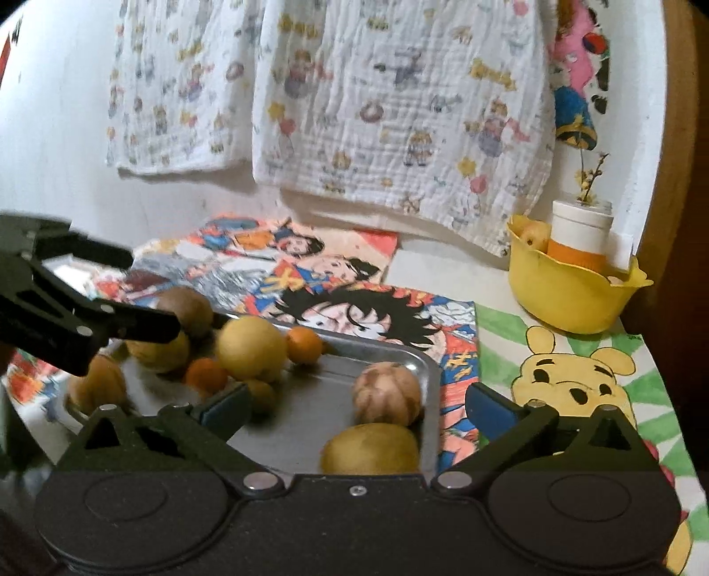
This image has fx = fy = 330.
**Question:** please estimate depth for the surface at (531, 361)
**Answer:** ~316 mm.

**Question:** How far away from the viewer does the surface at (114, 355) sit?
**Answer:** ~253 mm.

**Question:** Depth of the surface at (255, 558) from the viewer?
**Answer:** ~35 mm.

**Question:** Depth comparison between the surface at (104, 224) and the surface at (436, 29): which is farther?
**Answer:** The surface at (104, 224).

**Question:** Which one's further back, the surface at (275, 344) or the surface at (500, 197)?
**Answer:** The surface at (500, 197).

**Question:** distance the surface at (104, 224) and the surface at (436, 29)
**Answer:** ~993 mm.

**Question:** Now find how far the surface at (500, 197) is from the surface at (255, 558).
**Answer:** ~499 mm.

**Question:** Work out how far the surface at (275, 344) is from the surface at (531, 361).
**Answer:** ~258 mm.

